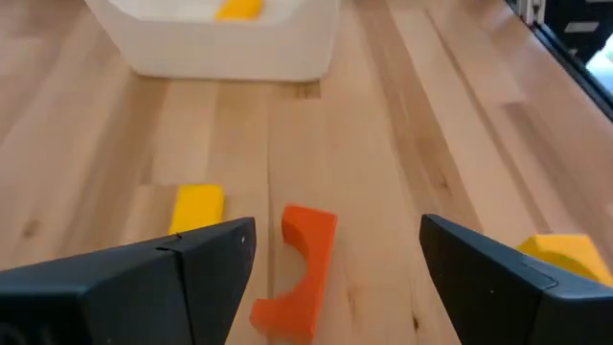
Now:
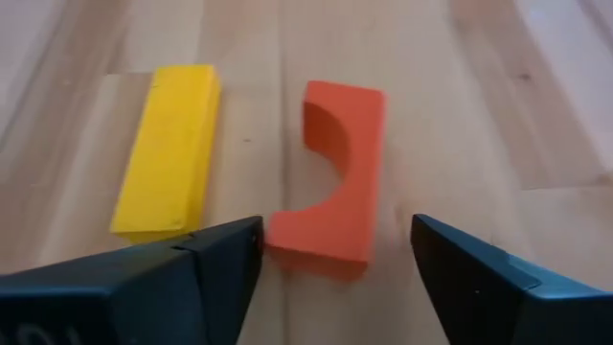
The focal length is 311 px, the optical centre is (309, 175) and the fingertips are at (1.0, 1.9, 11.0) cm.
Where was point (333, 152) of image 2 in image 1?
[302, 248]
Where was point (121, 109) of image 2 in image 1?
[151, 214]
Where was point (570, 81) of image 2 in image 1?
[474, 188]
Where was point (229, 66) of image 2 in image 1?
[230, 182]
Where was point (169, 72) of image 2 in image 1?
[188, 189]
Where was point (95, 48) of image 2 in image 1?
[131, 163]
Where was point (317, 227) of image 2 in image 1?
[287, 310]
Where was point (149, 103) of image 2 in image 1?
[175, 214]
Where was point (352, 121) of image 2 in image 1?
[313, 235]
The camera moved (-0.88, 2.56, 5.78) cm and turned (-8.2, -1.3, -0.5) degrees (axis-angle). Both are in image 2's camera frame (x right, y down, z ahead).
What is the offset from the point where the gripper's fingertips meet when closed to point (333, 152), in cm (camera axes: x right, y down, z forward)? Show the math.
Same point in image 1: (302, 248)
Lens distortion: small
Corrected for the turn = (302, 248) rotated by (8.2, 1.3, 0.5) degrees = (309, 202)
Shift in y = 202 − 152 = 50 px
Pixels from centre = 202 − 175 = 27 px
Depth = (focal length × move down − pixels from centre × move ahead) ÷ shift = (311 × 2.56 − 27 × 5.78) ÷ 50 = (796.16 − 156.06) ÷ 50 = 640.1 ÷ 50 = 12.8 cm
Right of the camera = (x − centre x) × depth ÷ focal length = (333 − 309) × 12.8 ÷ 311 = 1.0 cm
Down from the camera = (y − centre y) × depth ÷ focal length = (152 − 175) × 12.8 ÷ 311 = -0.9 cm
From the fingertips = (right, down, depth) − fingertips = (1.0, -0.9, 12.8) − (1.0, 1.9, 11.0) = (0.0, -2.8, 1.8) cm
Between the fingers? no
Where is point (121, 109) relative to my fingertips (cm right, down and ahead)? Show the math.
Same point in image 1: (151, 214)
Lens distortion: small
Corrected for the turn = (151, 214) rotated by (8.2, 1.3, 0.5) degrees = (161, 168)
Shift in y = 168 − 109 = 59 px
Pixels from centre = 168 − 175 = -7 px
Depth = (focal length × move down − pixels from centre × move ahead) ÷ shift = (311 × 2.56 − (-7) × 5.78) ÷ 59 = (796.16 − (-40.46)) ÷ 59 = 836.62 ÷ 59 = 14.2 cm
Right of the camera = (x − centre x) × depth ÷ focal length = (121 − 309) × 14.2 ÷ 311 = -8.6 cm
Down from the camera = (y − centre y) × depth ÷ focal length = (109 − 175) × 14.2 ÷ 311 = -3.0 cm
From the fingertips = (right, down, depth) − fingertips = (-8.6, -3.0, 14.2) − (1.0, 1.9, 11.0) = (-9.6, -4.9, 3.2) cm
Between the fingers? no
